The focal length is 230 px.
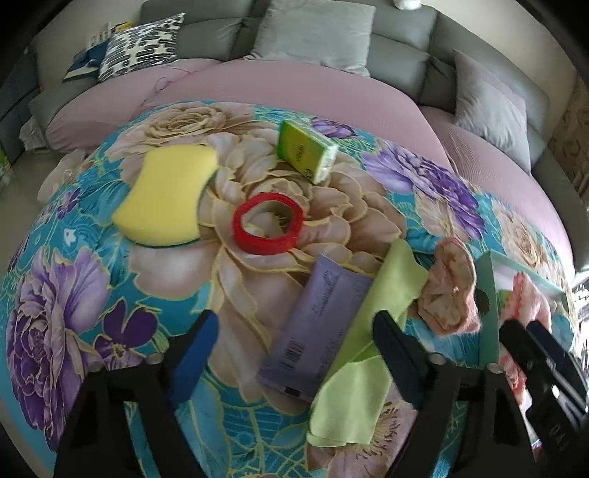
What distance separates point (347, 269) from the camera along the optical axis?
177mm

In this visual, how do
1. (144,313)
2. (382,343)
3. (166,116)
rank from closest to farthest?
(382,343), (144,313), (166,116)

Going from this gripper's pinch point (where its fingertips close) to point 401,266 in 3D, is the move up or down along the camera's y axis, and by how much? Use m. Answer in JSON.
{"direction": "up", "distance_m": 0.025}

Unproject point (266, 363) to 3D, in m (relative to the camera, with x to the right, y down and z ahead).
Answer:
(-0.017, 0.071, 0.134)

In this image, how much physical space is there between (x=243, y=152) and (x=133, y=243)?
5.93 inches

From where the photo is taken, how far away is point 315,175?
8.45 inches

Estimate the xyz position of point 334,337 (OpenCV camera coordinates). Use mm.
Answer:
(26, 53, 133)

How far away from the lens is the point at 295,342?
0.439 feet

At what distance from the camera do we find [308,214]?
0.650 feet

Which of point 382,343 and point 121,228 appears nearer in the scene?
point 382,343

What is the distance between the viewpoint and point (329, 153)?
0.641 feet

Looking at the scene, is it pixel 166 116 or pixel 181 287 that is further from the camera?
pixel 166 116

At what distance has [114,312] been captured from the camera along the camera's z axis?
13.0 centimetres

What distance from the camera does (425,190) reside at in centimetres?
24.9

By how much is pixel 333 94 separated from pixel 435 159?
0.807ft

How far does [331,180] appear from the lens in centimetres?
23.2

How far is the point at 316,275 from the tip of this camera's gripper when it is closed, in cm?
4.0

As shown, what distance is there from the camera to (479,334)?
6.17 inches

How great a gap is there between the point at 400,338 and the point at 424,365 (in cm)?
2.0

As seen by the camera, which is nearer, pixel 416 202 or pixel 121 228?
pixel 121 228

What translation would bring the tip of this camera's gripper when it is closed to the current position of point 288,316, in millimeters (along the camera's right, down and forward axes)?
(-3, 10, 25)

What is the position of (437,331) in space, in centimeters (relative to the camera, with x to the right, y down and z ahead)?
(11.5, 6.3, 14.7)

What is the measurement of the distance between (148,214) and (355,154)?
0.797 feet

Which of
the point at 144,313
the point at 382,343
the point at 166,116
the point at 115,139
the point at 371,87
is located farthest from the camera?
the point at 371,87

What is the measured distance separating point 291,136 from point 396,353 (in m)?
0.209

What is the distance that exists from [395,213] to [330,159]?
0.286 ft

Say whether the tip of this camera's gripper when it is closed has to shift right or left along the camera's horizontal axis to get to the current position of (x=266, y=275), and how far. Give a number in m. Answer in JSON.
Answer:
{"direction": "left", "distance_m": 0.020}
